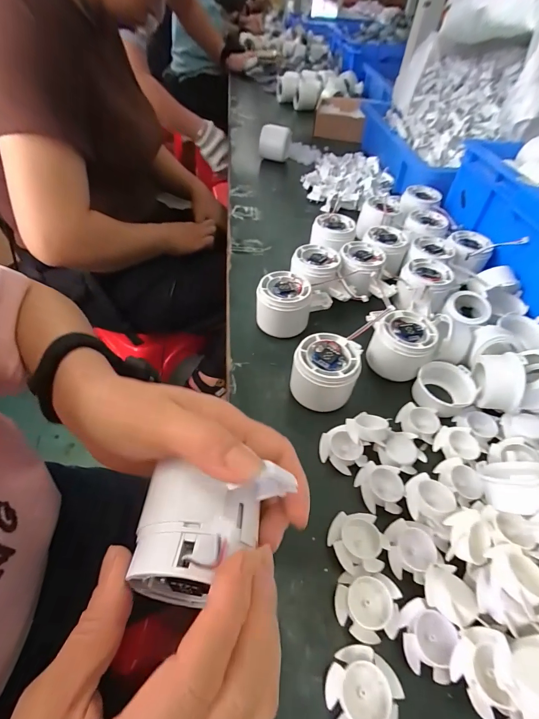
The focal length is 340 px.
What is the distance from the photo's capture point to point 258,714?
0.393 ft

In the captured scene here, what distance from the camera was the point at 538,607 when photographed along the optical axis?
0.197m

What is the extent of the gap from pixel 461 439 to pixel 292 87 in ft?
3.389

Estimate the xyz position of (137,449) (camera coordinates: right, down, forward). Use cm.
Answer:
(-6.3, 4.3, 15.8)

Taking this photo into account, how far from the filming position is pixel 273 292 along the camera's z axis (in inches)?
14.04

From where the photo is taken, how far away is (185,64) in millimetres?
1552

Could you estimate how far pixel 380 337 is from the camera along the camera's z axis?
1.070 feet

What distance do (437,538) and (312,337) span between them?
18.6 centimetres

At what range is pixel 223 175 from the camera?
1072 mm

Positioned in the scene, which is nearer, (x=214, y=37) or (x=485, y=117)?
(x=485, y=117)

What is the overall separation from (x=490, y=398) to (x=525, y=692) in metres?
0.204

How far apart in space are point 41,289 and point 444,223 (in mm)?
499

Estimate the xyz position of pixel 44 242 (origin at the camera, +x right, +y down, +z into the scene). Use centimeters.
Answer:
(-30.4, -15.6, 46.7)

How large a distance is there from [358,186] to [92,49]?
44.3 centimetres

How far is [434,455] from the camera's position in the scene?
0.955 feet

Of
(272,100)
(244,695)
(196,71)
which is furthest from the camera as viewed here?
(196,71)

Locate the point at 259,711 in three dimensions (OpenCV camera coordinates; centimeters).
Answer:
(-0.4, 13.3, 12.0)

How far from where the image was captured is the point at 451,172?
1.709 ft

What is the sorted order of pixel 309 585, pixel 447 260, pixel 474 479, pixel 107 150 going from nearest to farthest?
pixel 309 585
pixel 474 479
pixel 447 260
pixel 107 150

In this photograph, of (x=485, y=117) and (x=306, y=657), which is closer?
(x=306, y=657)

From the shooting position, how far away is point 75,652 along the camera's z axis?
0.128 meters

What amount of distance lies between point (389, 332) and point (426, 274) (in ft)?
0.411

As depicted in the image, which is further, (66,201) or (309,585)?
(66,201)
